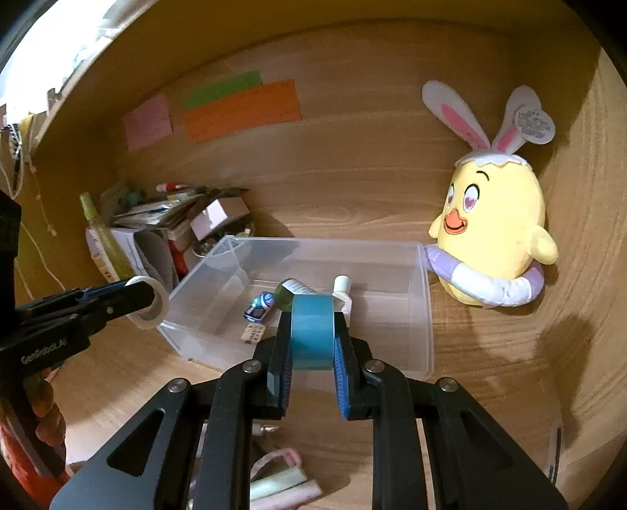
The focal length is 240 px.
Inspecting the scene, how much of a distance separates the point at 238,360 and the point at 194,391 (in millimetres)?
142

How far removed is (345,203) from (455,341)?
248 mm

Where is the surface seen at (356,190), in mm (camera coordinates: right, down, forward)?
(69, -105, 344)

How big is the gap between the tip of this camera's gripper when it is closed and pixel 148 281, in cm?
12.3

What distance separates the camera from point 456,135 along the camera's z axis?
25.2 cm

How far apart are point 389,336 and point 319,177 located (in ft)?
0.789

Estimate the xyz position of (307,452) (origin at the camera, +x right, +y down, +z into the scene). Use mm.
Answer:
(-1, 162, 158)

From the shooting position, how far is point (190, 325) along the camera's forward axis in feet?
0.843

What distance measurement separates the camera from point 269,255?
1.052 ft

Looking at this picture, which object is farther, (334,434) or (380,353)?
(380,353)

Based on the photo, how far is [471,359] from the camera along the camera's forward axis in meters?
0.195

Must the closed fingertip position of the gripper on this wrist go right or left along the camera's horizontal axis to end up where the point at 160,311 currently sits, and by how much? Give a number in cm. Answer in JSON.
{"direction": "left", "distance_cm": 11.3}

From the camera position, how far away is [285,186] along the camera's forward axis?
1.207 feet

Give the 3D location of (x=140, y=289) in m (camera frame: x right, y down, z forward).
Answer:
(-0.118, 0.020, 0.138)

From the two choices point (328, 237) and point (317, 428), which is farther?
point (328, 237)

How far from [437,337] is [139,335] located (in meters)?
0.411

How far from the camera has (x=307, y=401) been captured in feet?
0.657

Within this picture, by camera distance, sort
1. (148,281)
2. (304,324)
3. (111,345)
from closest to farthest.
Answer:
1. (304,324)
2. (148,281)
3. (111,345)

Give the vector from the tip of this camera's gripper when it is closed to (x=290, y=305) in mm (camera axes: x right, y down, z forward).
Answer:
(-21, 12, 134)

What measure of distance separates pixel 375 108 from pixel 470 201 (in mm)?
174

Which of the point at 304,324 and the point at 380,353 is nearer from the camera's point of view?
the point at 304,324

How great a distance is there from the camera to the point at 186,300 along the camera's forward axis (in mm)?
252

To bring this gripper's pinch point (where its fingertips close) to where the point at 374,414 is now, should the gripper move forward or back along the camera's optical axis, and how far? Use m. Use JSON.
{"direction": "back", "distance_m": 0.071}

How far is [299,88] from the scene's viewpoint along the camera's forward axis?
272 mm

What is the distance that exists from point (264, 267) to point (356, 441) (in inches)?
9.85

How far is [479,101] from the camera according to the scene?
209 mm

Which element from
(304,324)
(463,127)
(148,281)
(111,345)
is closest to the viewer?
(304,324)
